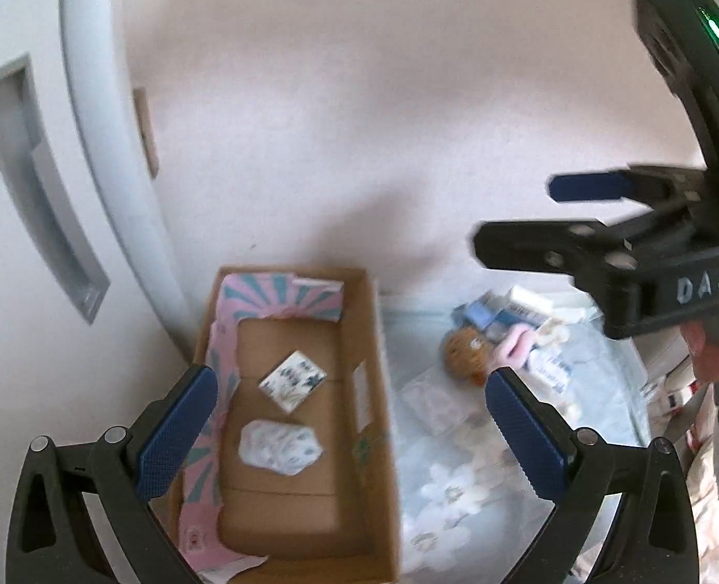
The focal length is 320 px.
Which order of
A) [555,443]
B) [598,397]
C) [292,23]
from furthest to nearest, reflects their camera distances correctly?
[598,397]
[292,23]
[555,443]

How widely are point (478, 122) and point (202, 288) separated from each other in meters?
0.383

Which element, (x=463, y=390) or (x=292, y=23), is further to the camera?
(x=463, y=390)

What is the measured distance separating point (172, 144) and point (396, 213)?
24.4cm

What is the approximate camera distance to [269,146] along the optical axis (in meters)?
0.266

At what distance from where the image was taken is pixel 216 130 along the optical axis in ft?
0.811

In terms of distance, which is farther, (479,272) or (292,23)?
(479,272)

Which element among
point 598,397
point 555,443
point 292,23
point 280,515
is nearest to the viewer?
point 555,443

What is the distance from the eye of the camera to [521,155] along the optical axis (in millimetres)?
288

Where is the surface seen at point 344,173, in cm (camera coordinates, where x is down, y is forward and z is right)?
(-11.4, 29.1, -1.4)

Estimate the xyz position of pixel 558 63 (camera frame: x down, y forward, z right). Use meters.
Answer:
(-0.217, 0.199, 0.192)

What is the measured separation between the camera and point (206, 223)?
32.3 centimetres

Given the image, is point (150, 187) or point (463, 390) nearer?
point (150, 187)

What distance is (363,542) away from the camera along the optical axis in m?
0.264

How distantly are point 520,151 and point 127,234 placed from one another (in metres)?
0.435

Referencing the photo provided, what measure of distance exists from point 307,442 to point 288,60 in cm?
36.8

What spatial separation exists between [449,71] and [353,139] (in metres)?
0.109

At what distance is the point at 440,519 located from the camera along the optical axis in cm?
29.3

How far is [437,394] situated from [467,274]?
0.168 metres

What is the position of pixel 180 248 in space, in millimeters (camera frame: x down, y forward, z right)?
(-53, 341, -217)

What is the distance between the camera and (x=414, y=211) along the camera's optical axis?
0.333 meters

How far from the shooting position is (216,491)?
271 mm

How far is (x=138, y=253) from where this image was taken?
1.002ft
